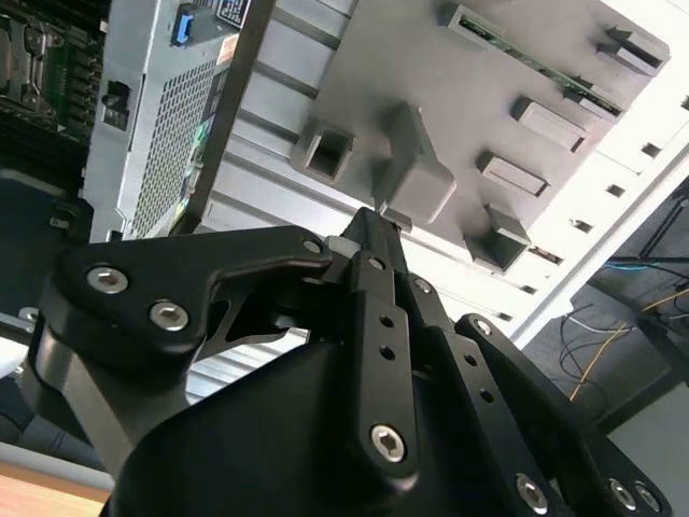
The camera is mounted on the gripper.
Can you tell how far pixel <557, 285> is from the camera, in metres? ~0.43 metres
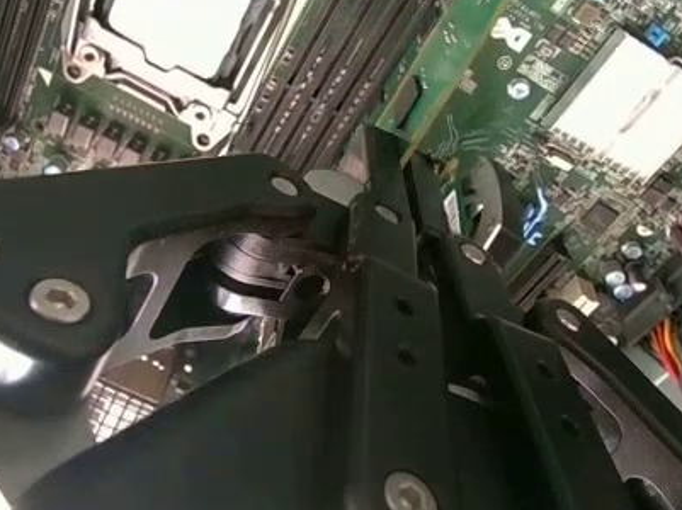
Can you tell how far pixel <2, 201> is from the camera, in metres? ~0.08 metres
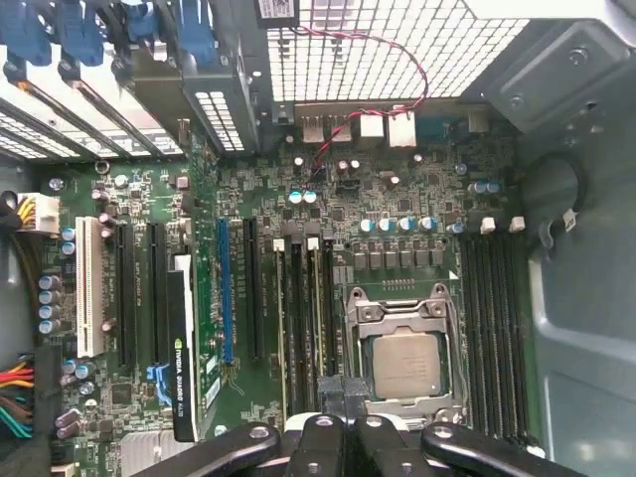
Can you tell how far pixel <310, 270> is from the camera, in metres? ~0.26 metres
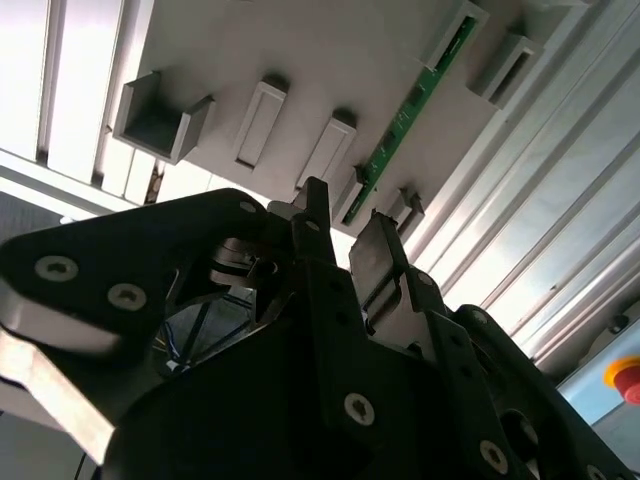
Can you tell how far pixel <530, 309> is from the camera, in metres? ~0.33 metres
